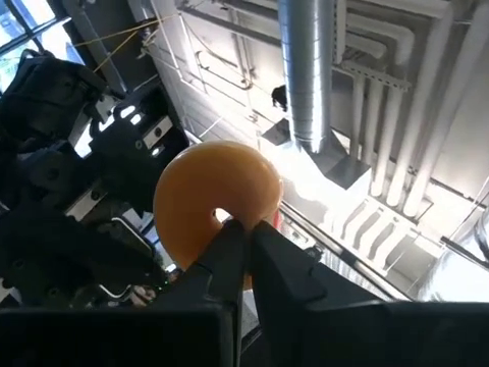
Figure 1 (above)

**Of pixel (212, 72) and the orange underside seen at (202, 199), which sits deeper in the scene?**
pixel (212, 72)

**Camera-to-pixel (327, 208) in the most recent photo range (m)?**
3.48

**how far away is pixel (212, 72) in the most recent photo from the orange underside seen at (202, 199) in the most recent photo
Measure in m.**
4.50

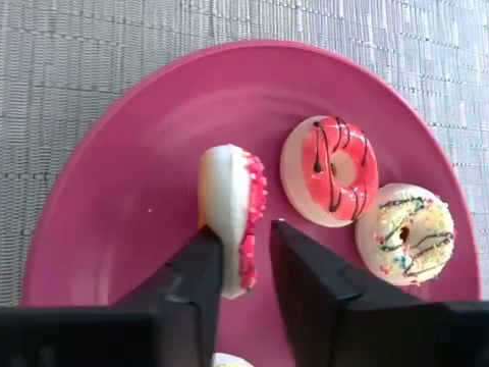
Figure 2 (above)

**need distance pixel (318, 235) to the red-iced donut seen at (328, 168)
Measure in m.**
0.03

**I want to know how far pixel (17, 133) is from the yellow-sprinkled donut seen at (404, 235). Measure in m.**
0.17

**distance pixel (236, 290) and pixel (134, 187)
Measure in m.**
0.05

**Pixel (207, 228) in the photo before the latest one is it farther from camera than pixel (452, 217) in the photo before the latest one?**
no

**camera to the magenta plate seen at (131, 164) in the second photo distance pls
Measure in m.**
0.12

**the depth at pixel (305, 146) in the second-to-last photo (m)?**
3.05

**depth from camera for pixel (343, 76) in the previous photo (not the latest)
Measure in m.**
2.75

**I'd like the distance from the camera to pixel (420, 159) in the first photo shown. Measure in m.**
2.75

